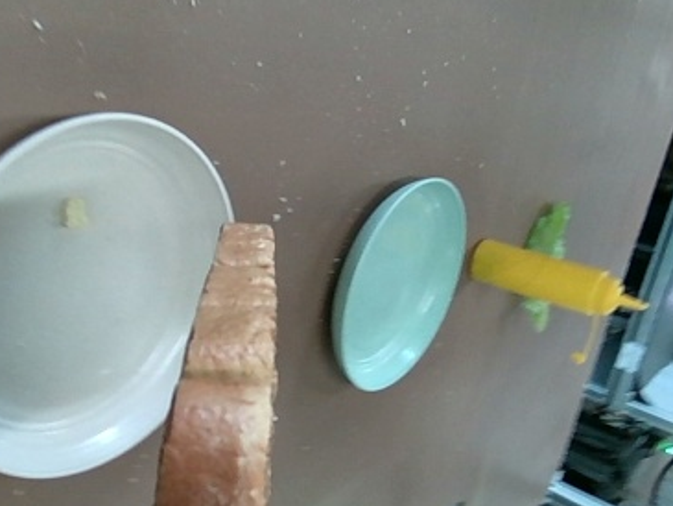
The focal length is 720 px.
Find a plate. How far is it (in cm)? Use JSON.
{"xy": [54, 325], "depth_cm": 37.5}
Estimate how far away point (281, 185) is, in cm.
49.0
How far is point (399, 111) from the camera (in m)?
0.573
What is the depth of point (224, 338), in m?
0.129
